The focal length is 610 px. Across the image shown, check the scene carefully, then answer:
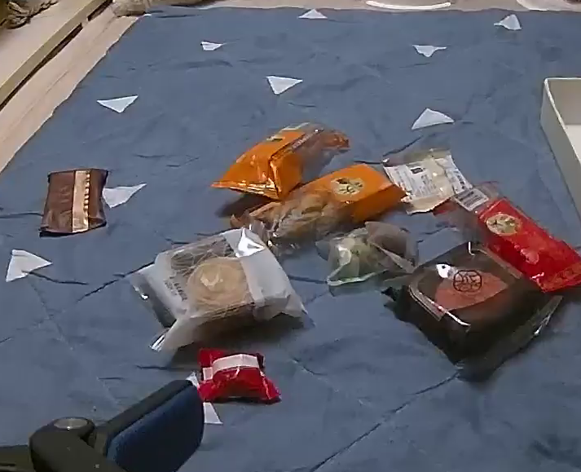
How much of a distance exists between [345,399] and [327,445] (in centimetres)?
3.4

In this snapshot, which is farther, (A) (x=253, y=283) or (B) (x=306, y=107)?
(B) (x=306, y=107)

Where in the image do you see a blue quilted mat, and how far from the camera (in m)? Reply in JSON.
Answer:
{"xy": [407, 433], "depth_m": 0.319}

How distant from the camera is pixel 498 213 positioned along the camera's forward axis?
428 millimetres

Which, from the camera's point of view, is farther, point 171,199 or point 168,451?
point 171,199

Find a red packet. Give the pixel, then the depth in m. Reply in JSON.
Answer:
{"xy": [537, 253], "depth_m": 0.387}

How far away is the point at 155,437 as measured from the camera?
114mm

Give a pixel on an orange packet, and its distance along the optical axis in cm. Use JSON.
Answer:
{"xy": [280, 161], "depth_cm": 47.4}

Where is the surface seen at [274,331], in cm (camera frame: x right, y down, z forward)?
(-1.1, 6.0, 38.6)

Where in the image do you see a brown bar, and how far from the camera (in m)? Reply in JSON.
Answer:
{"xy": [74, 202], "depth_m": 0.484}

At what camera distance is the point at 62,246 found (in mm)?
452

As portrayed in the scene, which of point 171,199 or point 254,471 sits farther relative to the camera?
point 171,199

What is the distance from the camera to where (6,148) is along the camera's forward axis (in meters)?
0.59

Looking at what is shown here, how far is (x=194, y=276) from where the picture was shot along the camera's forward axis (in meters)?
0.39

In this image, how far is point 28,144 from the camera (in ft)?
1.88

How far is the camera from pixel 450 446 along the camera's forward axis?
1.016 ft

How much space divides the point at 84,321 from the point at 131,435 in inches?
12.21

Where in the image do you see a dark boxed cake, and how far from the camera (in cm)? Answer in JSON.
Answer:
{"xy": [472, 298], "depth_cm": 36.2}

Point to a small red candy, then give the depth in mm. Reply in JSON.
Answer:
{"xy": [235, 376], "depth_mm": 344}

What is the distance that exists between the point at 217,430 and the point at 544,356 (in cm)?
20.3

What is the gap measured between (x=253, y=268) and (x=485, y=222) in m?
0.17

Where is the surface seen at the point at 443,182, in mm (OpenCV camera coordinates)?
(128, -45, 499)

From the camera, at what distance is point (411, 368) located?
0.36m
